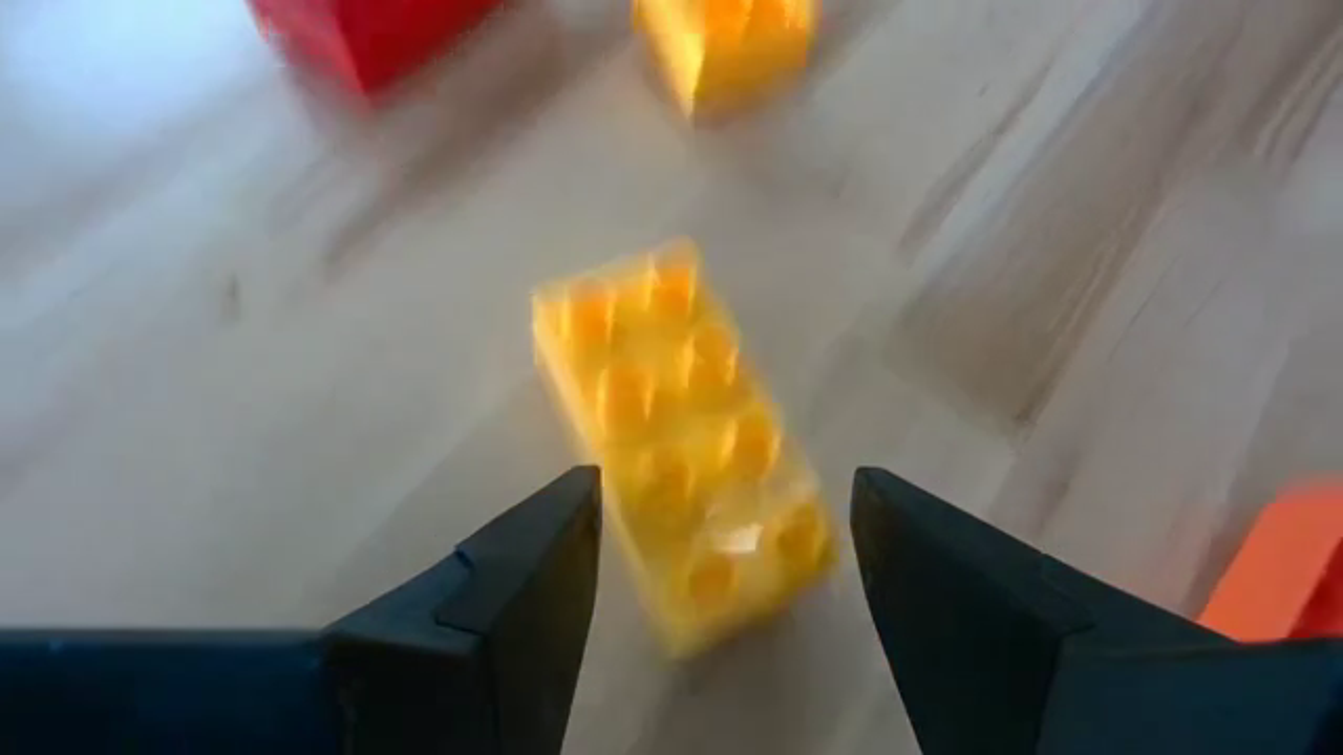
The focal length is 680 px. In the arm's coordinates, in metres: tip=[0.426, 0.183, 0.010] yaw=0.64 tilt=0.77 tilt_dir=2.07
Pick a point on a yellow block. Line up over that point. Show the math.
Yellow block: at (676, 428)
Going straight down, the gripper lands at: (735, 506)
Gap right in the picture ≈ -0.010 m
Gap up in the picture ≈ 0.014 m
Picture right, in the arm's axes = (cos(yaw), sin(yaw)) = (cos(0.64), sin(0.64)) = (0.802, 0.597)
Picture up, in the arm's axes = (-sin(yaw), cos(yaw)) = (-0.597, 0.802)
Move = gap right × picture right + gap up × picture up = -0.010 × (0.802, 0.597) + 0.014 × (-0.597, 0.802) = (-0.016, 0.005) m
Target = tip + move = (0.426, 0.183) + (-0.016, 0.005) = (0.410, 0.188) m
Length of the move = √((-0.016)² + 0.005²) = 0.017 m
Already lined up (within 0.02 m)? 0.017 < 0.02, so yes
